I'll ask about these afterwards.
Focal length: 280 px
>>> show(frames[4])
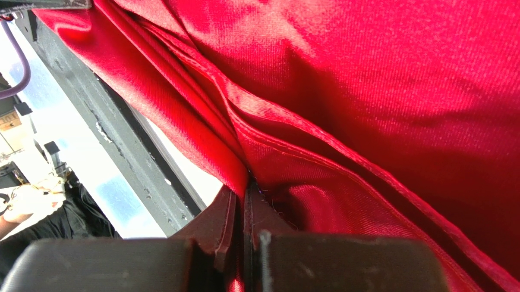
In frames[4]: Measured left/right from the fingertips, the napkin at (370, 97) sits 41 mm right.
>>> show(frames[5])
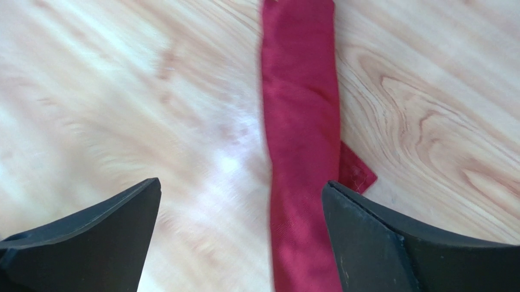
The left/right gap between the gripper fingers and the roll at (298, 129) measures 44 mm right.
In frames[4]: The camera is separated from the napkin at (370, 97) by 86 mm.
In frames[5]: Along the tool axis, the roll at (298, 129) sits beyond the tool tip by 66 mm.
